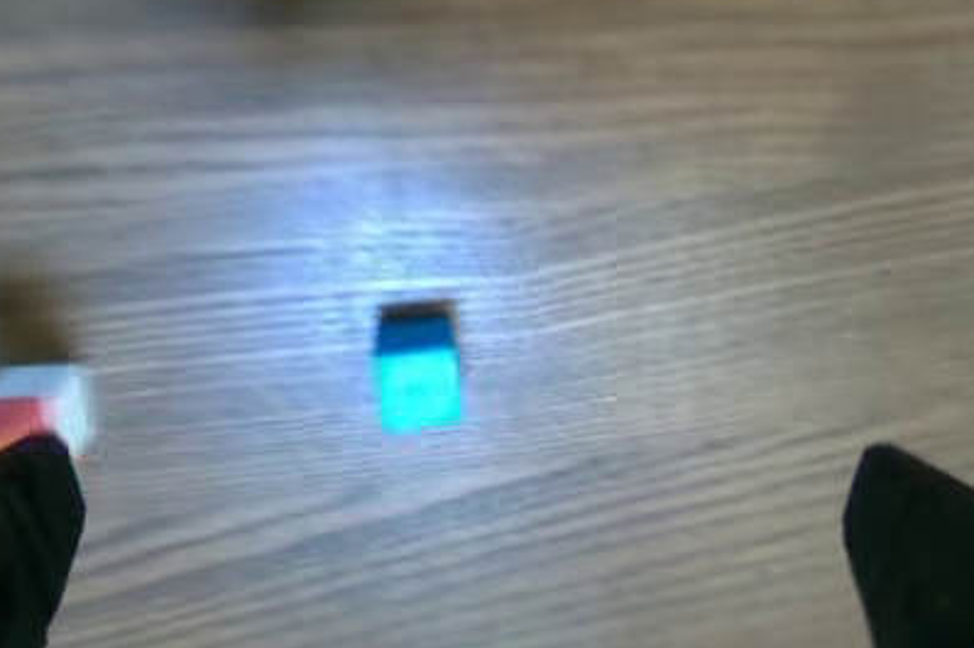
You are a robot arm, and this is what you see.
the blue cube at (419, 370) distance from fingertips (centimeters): 14.3
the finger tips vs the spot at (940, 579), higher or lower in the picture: higher
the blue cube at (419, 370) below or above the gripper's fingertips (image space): above
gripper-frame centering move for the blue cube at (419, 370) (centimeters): 1.4 to the left; 7.6 down
